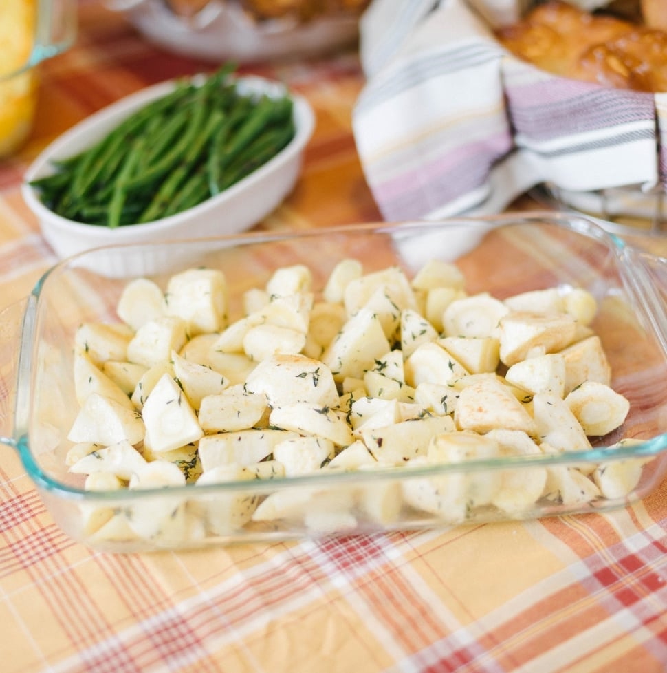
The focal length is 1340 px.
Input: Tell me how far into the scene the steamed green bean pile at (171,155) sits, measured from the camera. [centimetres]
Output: 91.0
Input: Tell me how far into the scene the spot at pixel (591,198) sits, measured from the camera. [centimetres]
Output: 88.0
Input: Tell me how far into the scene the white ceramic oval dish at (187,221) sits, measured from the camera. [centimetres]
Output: 86.2
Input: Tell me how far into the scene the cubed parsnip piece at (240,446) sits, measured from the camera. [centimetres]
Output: 69.1
